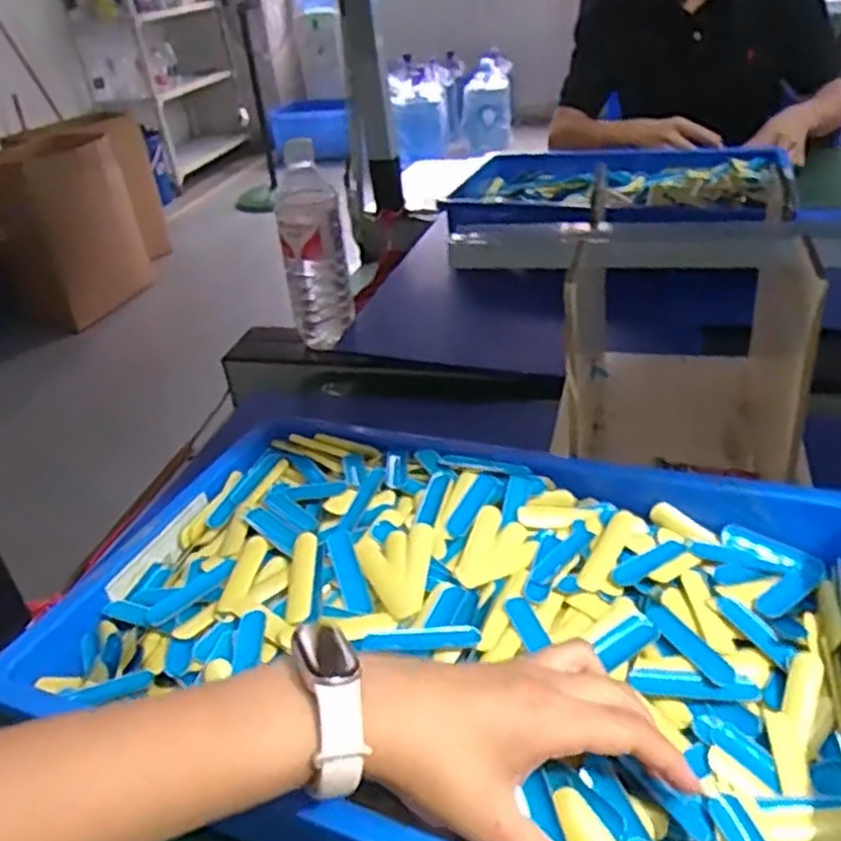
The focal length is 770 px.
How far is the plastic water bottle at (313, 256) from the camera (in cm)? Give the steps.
Edge pixels: (297, 139), (327, 350)
Actual size ≈ 23.1 cm
Size in pixels = √((327 - 297)² + (350 - 139)²) = 213 px
Distance = focal length × actual size / size in pixels = 770 × 23.1 / 213 = 83.5 cm
